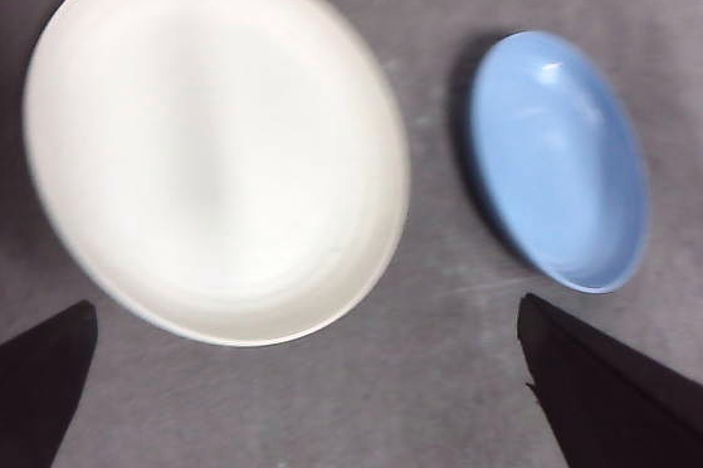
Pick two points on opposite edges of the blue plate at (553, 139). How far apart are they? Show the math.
True size: about 19.7 cm
Edges: (514, 35), (604, 291)
Apparent size = sqrt((604 - 514)^2 + (291 - 35)^2) = 271 px
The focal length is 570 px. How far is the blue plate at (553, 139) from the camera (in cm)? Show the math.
Distance = focal length * true size / apparent size = 570 * 19.7 / 271 = 41.4 cm
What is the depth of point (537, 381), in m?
0.112
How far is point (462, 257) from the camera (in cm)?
37.5
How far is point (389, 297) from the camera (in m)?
0.336
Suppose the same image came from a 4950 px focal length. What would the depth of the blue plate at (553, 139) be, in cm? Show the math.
Distance = focal length * true size / apparent size = 4950 * 19.7 / 271 = 359.8 cm
